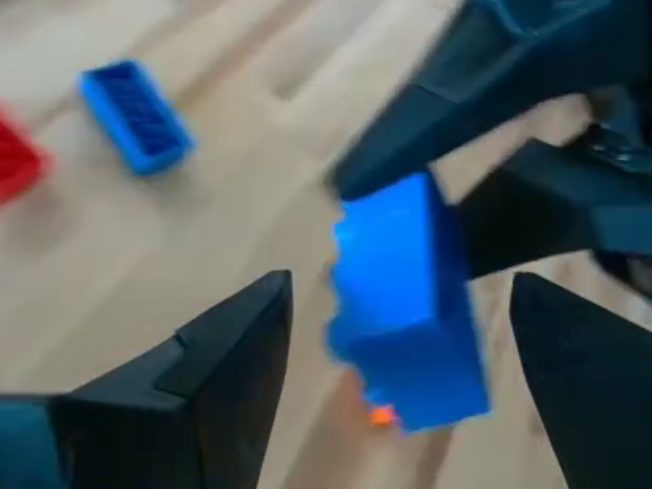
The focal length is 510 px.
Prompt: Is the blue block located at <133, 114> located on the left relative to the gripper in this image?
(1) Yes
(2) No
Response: (1) Yes

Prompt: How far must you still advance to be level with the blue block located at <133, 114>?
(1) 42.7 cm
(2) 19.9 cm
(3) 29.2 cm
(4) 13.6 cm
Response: (2) 19.9 cm

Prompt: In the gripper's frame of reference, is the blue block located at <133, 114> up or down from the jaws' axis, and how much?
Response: 0.6 cm up

